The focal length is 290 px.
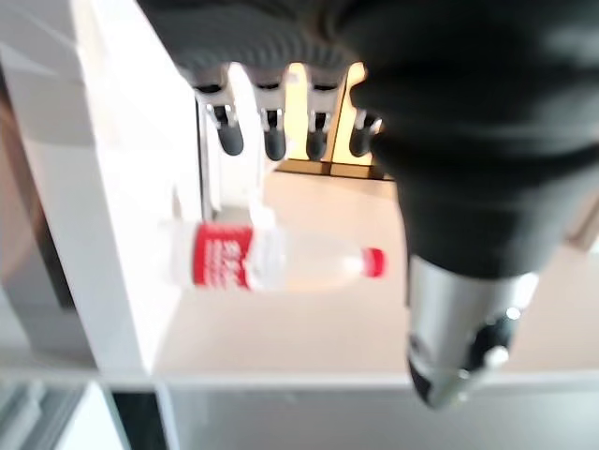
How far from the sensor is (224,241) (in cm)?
25.1

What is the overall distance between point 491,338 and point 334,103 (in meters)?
0.116

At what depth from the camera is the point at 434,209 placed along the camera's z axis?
0.203 feet

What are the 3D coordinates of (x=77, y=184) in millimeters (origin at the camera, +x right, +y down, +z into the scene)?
(-139, -35, 178)

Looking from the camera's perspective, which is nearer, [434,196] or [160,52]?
[434,196]

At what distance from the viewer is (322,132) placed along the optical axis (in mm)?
162

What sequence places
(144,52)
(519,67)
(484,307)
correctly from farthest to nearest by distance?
(144,52) > (484,307) > (519,67)

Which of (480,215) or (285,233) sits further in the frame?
(285,233)

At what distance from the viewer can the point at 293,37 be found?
67 mm

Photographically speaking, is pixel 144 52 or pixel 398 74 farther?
pixel 144 52

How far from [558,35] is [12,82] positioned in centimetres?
22.3

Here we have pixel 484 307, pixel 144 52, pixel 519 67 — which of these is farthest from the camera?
pixel 144 52

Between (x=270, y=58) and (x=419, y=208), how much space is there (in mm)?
58

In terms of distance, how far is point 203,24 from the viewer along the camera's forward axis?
0.067m

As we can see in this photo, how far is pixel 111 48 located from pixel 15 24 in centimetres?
4.6

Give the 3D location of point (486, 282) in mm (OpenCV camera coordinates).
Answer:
(39, 9, 64)

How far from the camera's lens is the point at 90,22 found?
0.152 m

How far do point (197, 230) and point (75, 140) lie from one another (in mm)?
108

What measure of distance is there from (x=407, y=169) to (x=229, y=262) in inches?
8.20

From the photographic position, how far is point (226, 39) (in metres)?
0.072

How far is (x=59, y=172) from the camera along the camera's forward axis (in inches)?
6.86

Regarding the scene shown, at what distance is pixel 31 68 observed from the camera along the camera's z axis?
14.7 centimetres

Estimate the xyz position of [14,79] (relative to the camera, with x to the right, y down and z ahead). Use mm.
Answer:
(-150, -84, 148)
